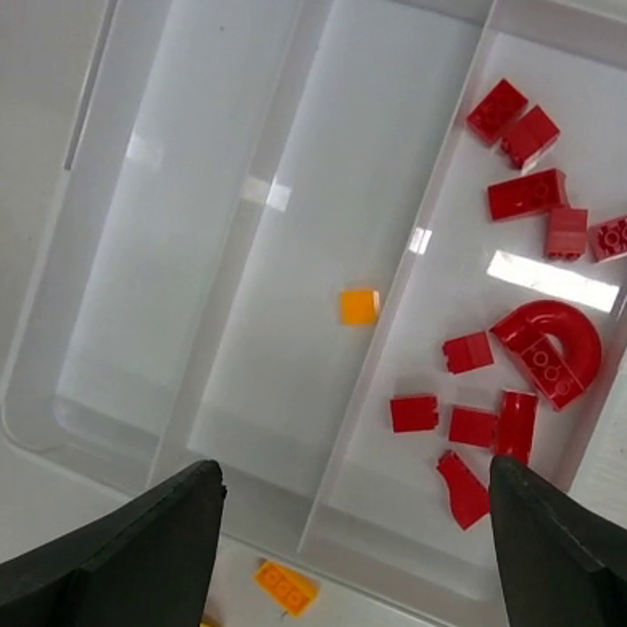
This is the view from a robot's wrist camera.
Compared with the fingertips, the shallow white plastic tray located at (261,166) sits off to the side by 0.05 meters left.
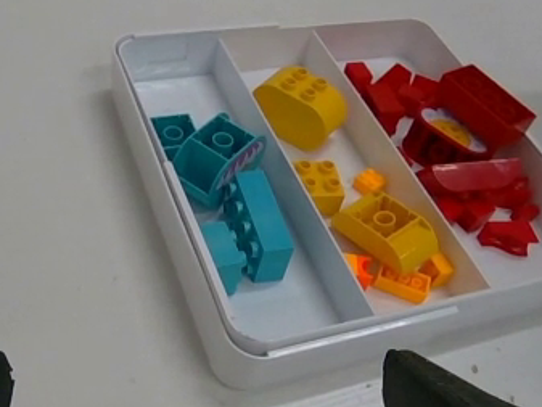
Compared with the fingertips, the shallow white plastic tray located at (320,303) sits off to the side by 0.07 meters right.
